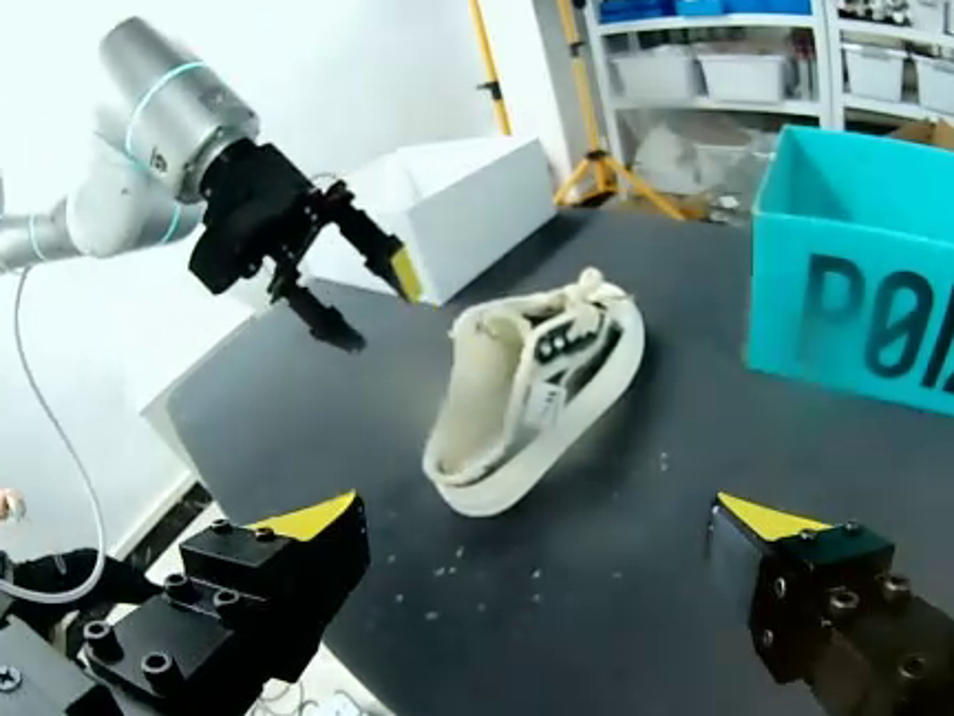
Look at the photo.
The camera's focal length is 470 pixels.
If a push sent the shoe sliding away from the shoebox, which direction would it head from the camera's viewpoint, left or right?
left
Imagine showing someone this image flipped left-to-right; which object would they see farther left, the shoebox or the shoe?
the shoebox
